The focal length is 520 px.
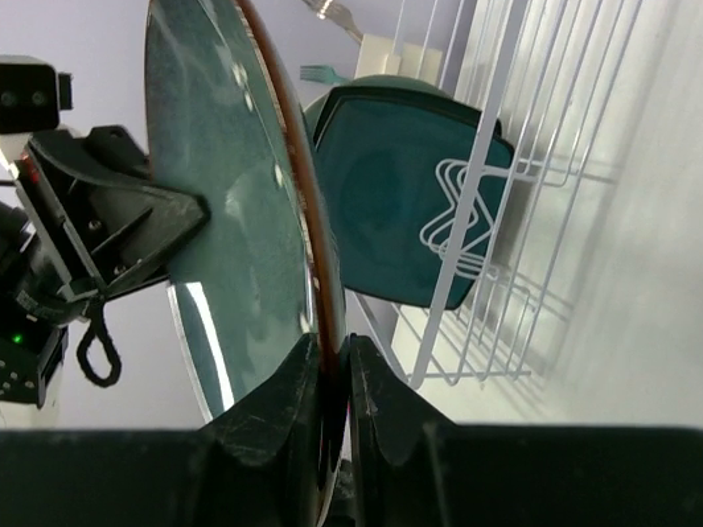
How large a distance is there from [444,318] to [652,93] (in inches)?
13.31

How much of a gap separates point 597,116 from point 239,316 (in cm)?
33.5

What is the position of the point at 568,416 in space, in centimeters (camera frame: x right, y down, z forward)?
(16.1, 11.3, 38.7)

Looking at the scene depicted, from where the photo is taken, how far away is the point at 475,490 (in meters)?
0.033

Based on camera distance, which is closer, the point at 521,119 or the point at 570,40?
the point at 570,40

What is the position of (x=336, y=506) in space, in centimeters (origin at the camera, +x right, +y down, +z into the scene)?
(-1.5, 24.8, 52.5)

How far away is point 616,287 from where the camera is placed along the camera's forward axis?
362 millimetres

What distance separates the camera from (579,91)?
0.439 metres

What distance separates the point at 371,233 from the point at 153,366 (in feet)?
1.483

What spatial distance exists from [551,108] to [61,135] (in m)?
0.398

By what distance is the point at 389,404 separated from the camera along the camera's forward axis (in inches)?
3.51

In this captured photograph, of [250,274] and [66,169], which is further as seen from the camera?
[66,169]

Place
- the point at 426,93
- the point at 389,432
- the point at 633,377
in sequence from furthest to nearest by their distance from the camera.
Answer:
the point at 426,93 → the point at 633,377 → the point at 389,432

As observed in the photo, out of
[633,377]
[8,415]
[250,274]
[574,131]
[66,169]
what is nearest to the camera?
[250,274]

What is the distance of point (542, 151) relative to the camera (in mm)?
478

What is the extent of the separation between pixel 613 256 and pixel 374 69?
36.7cm

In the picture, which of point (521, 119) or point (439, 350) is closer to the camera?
point (521, 119)

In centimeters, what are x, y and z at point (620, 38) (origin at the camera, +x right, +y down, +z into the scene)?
(20.4, -17.0, 39.8)

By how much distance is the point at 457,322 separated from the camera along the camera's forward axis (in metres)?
0.590

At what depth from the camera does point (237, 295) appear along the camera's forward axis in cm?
22.6

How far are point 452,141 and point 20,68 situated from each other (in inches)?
13.21

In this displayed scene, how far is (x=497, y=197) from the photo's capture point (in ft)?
1.599

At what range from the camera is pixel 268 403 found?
0.090 m
